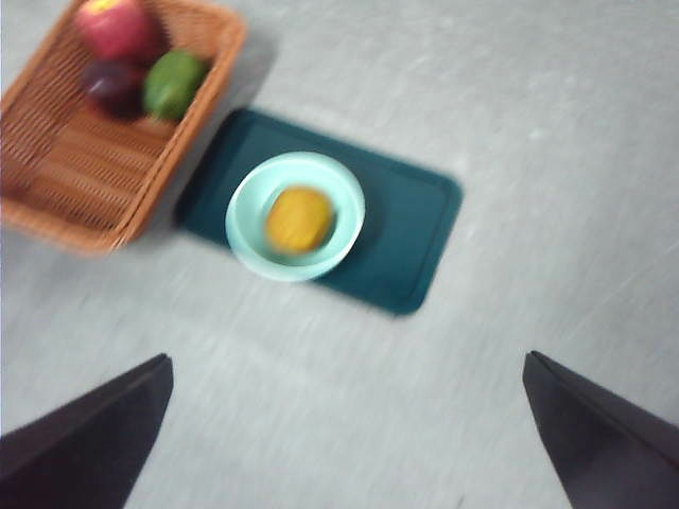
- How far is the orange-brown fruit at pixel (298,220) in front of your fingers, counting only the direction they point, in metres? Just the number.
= 0.317
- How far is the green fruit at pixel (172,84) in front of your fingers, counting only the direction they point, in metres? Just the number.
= 0.402
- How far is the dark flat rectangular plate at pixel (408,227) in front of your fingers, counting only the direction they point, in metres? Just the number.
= 0.356
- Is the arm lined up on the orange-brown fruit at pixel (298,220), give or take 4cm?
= no
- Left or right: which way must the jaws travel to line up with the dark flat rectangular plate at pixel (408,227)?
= right
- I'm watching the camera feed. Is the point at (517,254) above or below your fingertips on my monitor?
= above
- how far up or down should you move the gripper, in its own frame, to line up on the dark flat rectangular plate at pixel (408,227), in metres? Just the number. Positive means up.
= -0.079
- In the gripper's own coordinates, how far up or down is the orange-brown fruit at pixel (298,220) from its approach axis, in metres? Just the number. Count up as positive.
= -0.059
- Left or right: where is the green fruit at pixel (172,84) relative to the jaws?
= left
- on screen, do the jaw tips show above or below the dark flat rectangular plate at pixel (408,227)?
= below
